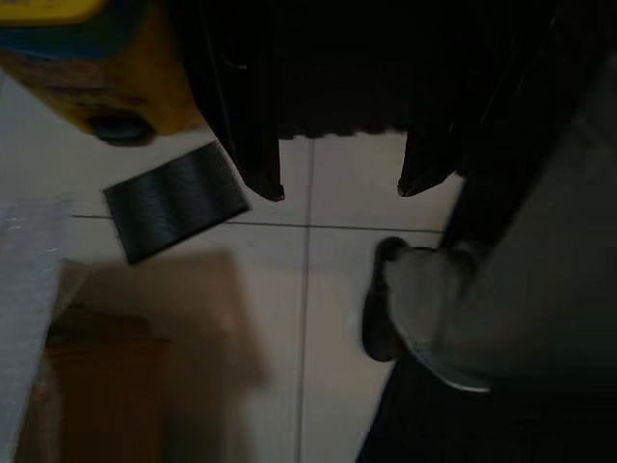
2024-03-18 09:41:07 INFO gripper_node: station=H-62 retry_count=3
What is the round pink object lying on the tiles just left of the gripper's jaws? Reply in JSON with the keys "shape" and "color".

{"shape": "flat rectangle, not round", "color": "dark grey or black, not pink"}

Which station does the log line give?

The log line gives the station as H-62.

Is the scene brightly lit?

No, the scene is quite dark.

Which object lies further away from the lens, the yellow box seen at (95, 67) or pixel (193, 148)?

pixel (193, 148)

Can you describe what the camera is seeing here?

It's a dim view looking down at a pale tiled floor, with a dark two-jawed gripper reaching in from the top. A yellow and blue item is at the upper left, with a flat dark rectangle near it and a brownish box-like shape at the lower left. On the right, a shoe and what looks like grey clothing suggest someone is close by.

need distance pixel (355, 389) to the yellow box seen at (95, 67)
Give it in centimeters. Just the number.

54

